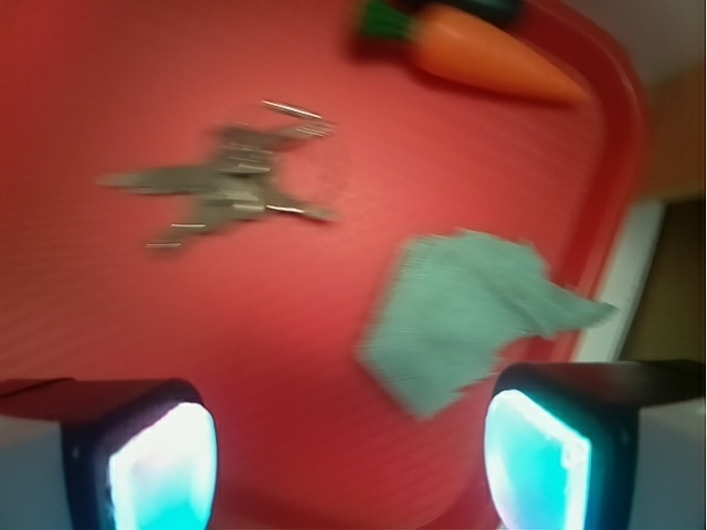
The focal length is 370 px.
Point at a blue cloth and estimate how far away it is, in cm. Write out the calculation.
Location: (464, 314)
Edge pixels: (362, 361), (544, 262)
Span in the image = sqrt((544 - 362)^2 + (361 - 262)^2) = 207 px
Actual span ≈ 11.6 cm
Depth = focal length * actual span / span in the image = 370 * 11.6 / 207 = 20.7 cm
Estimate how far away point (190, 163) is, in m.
0.177
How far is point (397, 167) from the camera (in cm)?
19.3
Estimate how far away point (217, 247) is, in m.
0.182
